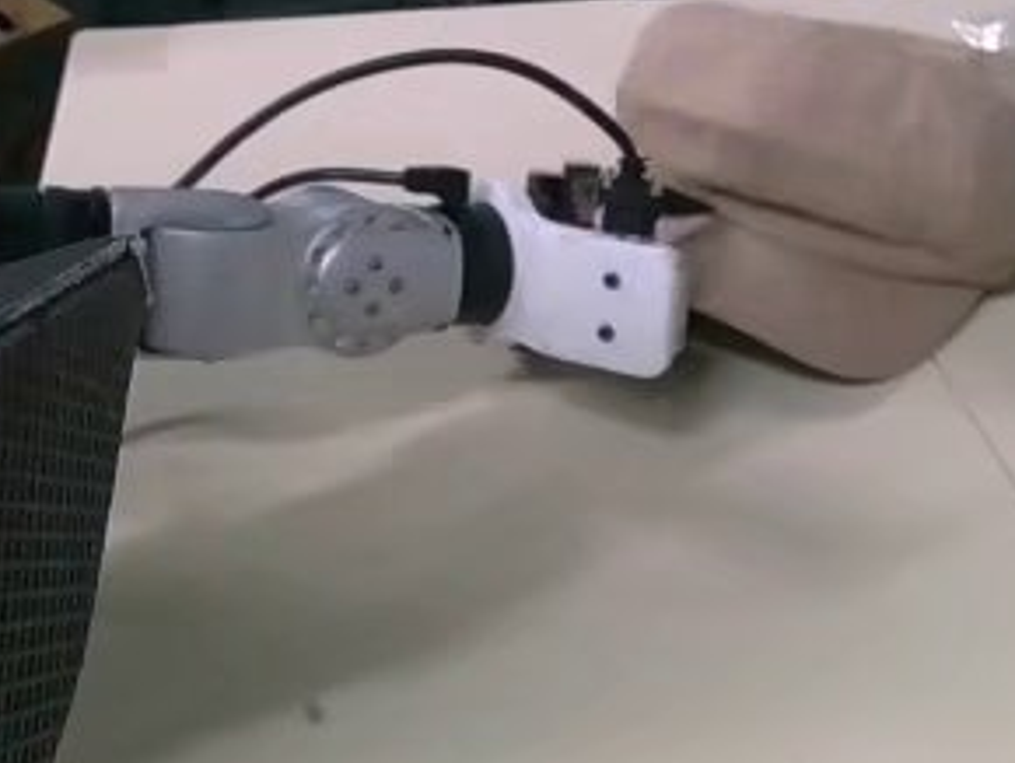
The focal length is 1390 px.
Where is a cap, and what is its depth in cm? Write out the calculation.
Position in the image: (887, 176)
Edge pixels: (818, 368), (883, 28)
Apparent size = sqrt((883 - 818)**2 + (368 - 28)**2) = 346 px
Real size ~ 15.3 cm
Depth = focal length * real size / apparent size = 1390 * 15.3 / 346 = 61.5 cm
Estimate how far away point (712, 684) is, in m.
0.431
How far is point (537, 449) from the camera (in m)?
0.523
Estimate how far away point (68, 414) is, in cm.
8.5
